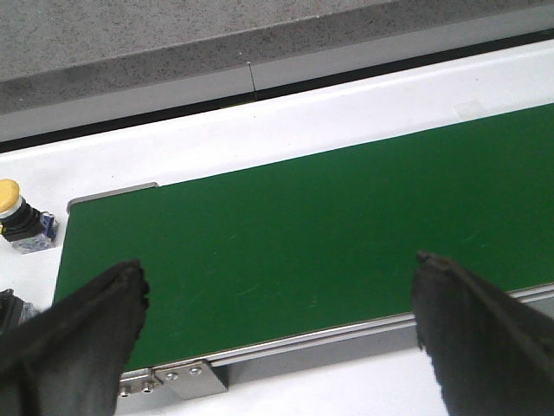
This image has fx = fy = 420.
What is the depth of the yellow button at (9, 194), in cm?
39.1
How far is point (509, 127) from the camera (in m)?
0.35
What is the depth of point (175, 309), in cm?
29.1
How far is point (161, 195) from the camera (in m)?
0.36
